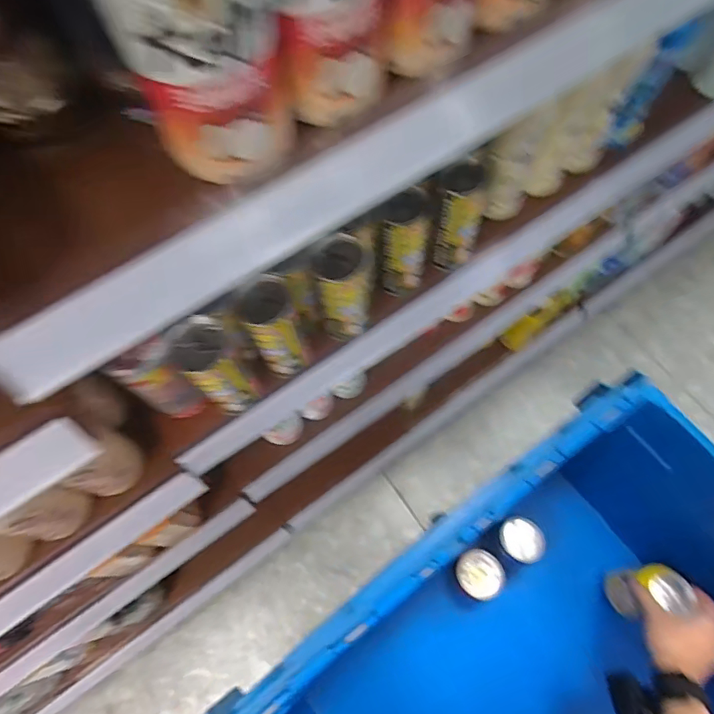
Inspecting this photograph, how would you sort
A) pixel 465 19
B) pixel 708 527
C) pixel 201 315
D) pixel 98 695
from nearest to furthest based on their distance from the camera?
pixel 465 19, pixel 201 315, pixel 708 527, pixel 98 695

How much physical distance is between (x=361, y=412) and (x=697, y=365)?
991 millimetres

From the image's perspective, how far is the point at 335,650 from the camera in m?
0.459

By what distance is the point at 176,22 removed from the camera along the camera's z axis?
19.9 cm

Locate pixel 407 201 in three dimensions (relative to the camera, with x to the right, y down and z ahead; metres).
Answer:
(0.050, -0.154, 0.488)

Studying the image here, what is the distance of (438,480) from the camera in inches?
49.51

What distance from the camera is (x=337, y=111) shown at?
0.294 m

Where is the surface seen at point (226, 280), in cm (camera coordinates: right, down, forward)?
(-8.0, -4.7, 30.2)

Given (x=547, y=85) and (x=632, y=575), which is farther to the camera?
(x=632, y=575)

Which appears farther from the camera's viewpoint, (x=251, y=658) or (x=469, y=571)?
(x=251, y=658)

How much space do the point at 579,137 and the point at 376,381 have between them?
48.9 cm

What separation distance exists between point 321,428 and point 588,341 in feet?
2.594

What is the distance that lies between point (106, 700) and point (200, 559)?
0.353m

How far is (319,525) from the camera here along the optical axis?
3.791ft

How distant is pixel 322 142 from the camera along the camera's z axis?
0.301 meters

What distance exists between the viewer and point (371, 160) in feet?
1.017

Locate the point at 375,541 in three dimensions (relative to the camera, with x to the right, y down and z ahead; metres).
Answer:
(0.045, 0.449, 1.195)

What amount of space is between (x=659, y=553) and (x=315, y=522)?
69.7cm

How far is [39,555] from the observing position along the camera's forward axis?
53.8cm

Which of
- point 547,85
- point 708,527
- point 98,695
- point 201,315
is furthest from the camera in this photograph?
point 98,695

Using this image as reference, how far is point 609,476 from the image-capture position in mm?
682

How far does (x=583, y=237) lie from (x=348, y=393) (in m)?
0.532

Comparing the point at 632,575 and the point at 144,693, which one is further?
the point at 144,693
